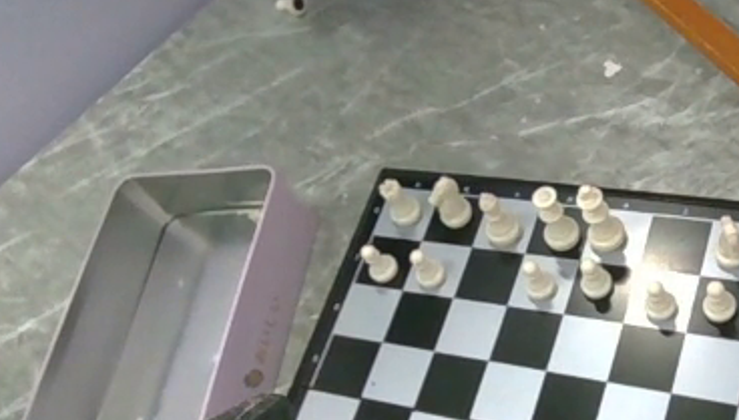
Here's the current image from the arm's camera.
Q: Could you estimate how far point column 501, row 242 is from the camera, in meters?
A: Its depth is about 0.468 meters.
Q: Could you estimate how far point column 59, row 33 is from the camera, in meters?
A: Its depth is about 0.712 meters.
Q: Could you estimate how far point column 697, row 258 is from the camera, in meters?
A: Its depth is about 0.414 meters.
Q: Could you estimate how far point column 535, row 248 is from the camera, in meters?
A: Its depth is about 0.461 meters.
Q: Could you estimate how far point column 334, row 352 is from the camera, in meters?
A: Its depth is about 0.479 meters.
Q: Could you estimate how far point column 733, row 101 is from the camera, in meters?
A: Its depth is about 0.474 meters.
